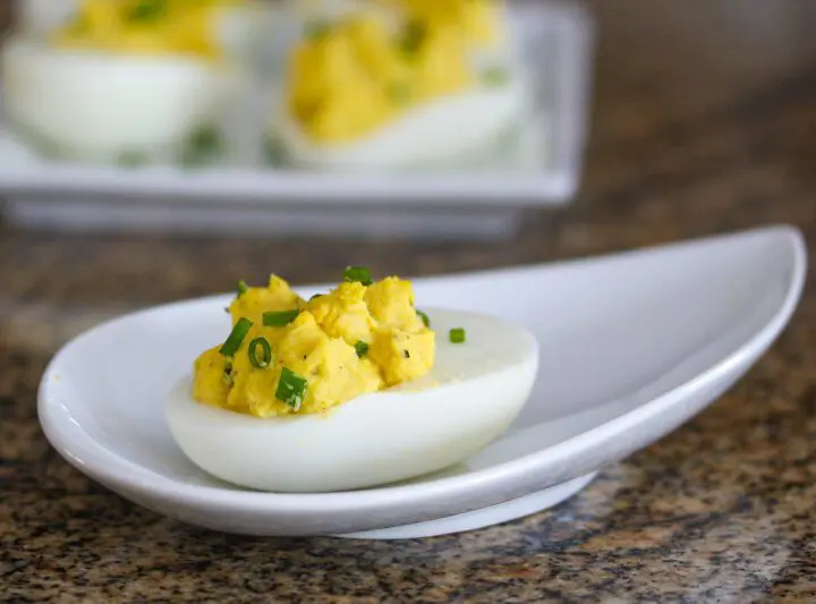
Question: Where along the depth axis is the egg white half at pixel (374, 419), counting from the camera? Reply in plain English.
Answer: About 312 mm from the camera.

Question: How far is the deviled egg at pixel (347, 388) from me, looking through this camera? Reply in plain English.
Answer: 310 mm from the camera.

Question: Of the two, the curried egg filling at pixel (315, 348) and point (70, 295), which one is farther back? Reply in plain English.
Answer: Point (70, 295) is deeper.

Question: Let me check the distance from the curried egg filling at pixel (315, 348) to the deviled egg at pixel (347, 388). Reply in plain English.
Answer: Roughly 8 mm in a straight line.

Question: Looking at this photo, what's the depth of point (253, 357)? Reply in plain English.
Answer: Somewhere near 311 mm.

